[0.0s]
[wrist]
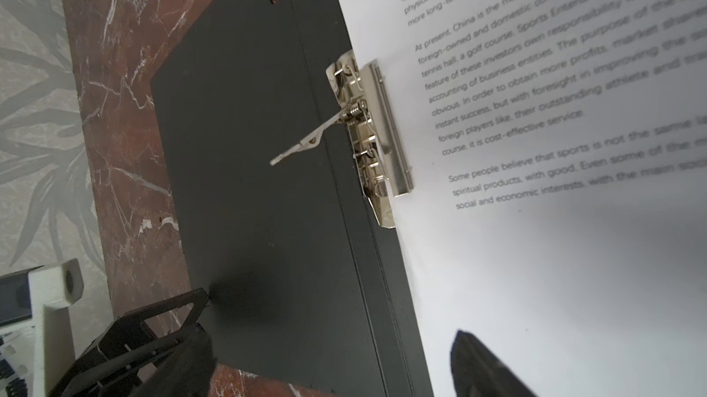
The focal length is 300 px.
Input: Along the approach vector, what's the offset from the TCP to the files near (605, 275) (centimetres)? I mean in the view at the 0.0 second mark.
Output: 2.7 centimeters
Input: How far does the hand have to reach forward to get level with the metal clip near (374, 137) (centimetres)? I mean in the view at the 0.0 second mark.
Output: 10.6 centimeters
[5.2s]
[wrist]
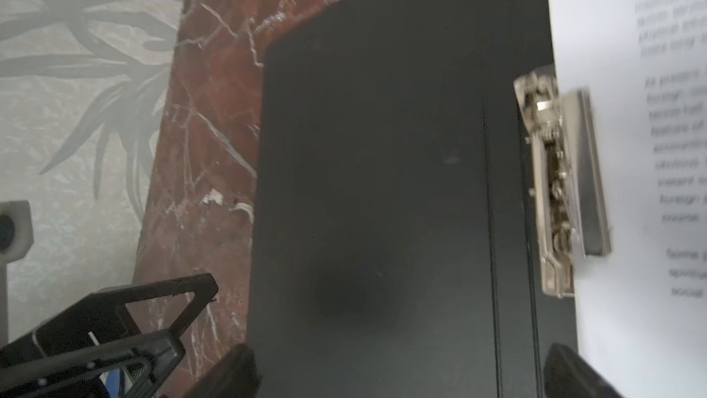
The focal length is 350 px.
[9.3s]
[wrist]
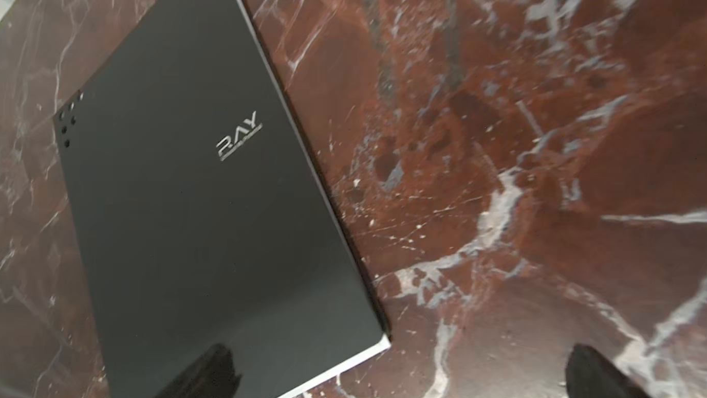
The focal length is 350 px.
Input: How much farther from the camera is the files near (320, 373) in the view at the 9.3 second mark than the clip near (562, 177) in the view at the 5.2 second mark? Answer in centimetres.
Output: 4.8 centimeters
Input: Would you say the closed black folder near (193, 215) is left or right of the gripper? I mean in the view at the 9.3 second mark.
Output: left
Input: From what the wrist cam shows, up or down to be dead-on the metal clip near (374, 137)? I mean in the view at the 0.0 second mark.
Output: up
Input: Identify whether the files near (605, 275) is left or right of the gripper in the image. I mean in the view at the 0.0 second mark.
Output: right
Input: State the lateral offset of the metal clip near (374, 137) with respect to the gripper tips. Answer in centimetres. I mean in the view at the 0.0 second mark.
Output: right: 2.9 centimeters
